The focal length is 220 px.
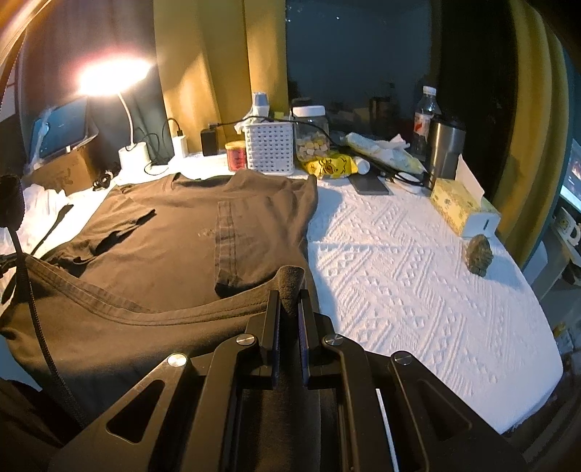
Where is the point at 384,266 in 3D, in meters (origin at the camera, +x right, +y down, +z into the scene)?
(0.115, 0.035, 0.247)

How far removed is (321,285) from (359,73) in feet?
2.196

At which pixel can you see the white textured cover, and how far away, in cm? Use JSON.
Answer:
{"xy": [399, 272], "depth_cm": 23.7}

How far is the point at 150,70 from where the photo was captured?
36.3cm

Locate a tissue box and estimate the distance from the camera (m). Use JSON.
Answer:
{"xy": [461, 207], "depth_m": 0.271}

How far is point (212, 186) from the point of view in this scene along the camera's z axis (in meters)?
0.410

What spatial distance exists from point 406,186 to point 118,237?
52.8 cm

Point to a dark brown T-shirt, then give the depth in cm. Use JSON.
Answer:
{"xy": [182, 225], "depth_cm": 31.4}

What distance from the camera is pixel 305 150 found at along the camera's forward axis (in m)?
0.424

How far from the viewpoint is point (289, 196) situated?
1.162ft

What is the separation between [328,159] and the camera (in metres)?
0.417

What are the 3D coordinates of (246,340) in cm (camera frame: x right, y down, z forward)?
(-1.5, 3.8, 7.5)

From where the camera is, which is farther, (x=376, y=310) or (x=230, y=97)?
(x=230, y=97)

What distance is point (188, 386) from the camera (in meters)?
0.055

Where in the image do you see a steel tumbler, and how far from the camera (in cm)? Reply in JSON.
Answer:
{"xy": [445, 145], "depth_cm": 33.7}

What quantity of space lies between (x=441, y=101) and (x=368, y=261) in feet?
2.471

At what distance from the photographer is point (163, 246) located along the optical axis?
27.7 centimetres

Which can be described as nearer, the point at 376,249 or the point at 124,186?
the point at 376,249

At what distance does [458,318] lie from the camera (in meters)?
0.177

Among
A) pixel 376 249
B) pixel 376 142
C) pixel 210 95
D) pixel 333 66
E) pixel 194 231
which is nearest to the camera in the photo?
pixel 376 249

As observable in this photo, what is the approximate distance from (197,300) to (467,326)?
0.953ft

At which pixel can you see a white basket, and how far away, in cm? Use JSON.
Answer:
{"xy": [271, 149], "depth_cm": 42.4}
